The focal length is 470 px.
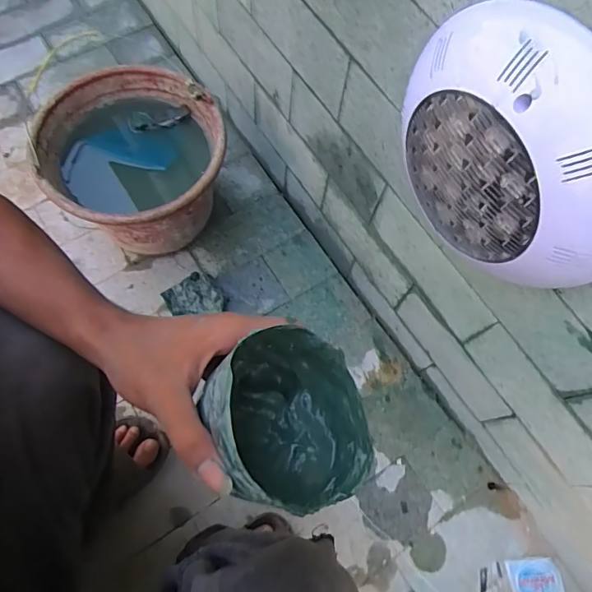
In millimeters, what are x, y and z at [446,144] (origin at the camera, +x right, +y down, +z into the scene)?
(115, -115, 356)

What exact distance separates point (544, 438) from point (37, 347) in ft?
1.756

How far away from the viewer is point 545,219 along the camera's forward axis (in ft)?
1.027

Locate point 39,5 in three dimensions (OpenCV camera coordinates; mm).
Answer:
(-569, -646, 1041)

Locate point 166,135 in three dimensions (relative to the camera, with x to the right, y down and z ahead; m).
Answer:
(-0.209, -0.260, 0.757)

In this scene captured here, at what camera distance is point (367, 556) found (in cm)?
65.9

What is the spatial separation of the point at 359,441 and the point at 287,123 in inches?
22.58

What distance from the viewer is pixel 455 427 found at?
2.417ft

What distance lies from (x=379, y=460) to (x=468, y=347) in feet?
0.812

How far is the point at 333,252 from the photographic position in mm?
829

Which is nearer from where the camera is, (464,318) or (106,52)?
(464,318)

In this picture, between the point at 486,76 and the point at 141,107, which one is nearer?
the point at 486,76

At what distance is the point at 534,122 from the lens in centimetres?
29.1

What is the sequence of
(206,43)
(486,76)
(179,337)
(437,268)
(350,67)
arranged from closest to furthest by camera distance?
1. (179,337)
2. (486,76)
3. (350,67)
4. (437,268)
5. (206,43)

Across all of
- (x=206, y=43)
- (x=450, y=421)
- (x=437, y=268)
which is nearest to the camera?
(x=437, y=268)

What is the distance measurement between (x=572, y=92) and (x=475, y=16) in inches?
3.94

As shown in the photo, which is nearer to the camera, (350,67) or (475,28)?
(475,28)

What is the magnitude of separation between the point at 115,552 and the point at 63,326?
0.498m

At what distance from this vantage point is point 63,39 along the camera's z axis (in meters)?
1.000

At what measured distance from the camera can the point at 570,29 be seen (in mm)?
275

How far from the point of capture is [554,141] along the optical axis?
0.942ft

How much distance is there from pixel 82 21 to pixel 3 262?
943mm

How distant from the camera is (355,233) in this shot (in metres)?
0.696
